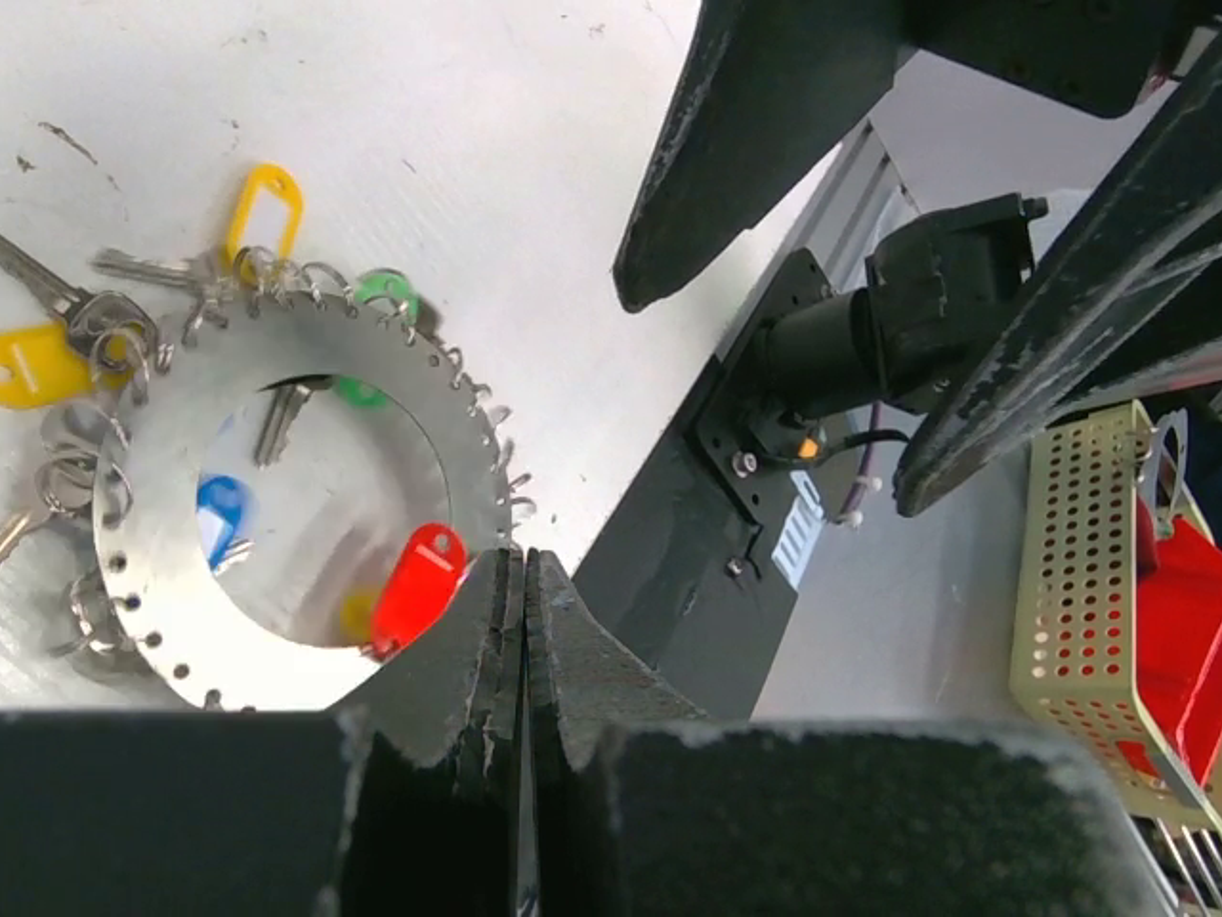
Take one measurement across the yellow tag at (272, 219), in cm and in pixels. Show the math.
Actual span ≈ 2.2 cm
Edge pixels: (236, 209), (296, 227)
Span in the image = √((296 - 236)² + (227 - 209)²) = 63 px
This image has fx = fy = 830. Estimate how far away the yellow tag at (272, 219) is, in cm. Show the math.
Depth = focal length · actual span / span in the image = 830 · 2.2 / 63 = 29.0 cm
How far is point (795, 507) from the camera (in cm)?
47.7
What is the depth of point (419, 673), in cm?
8.9
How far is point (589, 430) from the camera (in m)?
0.378
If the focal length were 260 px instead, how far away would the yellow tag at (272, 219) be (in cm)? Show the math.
Depth = focal length · actual span / span in the image = 260 · 2.2 / 63 = 9.1 cm
